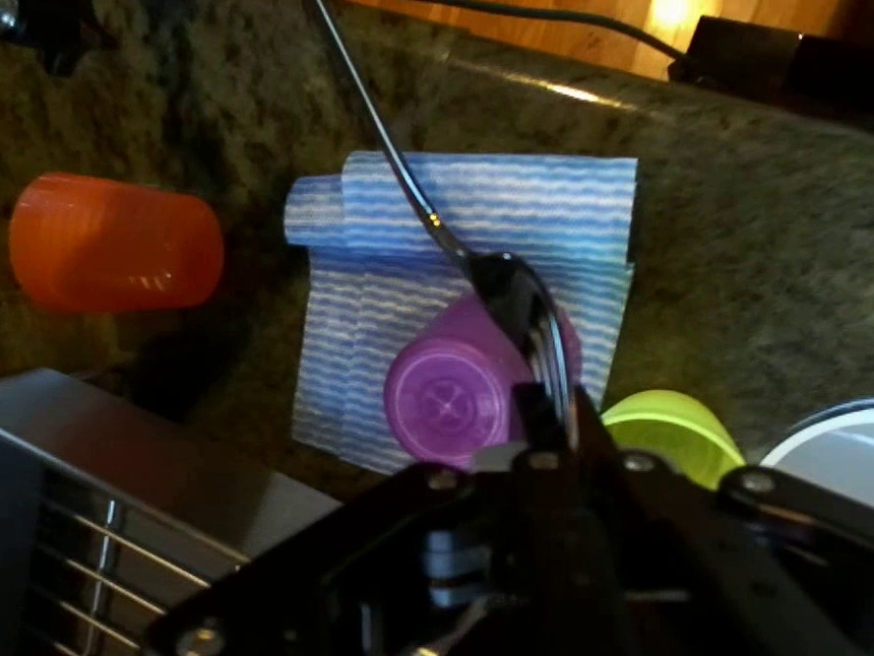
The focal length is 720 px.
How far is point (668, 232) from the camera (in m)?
0.319
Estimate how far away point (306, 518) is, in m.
0.323
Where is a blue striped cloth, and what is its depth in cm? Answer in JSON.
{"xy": [369, 365], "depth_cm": 37.6}
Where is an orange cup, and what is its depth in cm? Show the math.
Pixel: (113, 241)
Opposite edges: (116, 181), (116, 313)
Size in the image = 313 − 181 = 132 px
Real size ≈ 6.8 cm
Distance = focal length × real size ÷ size in the image = 720 × 6.8 ÷ 132 = 37.1 cm
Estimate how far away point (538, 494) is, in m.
0.115
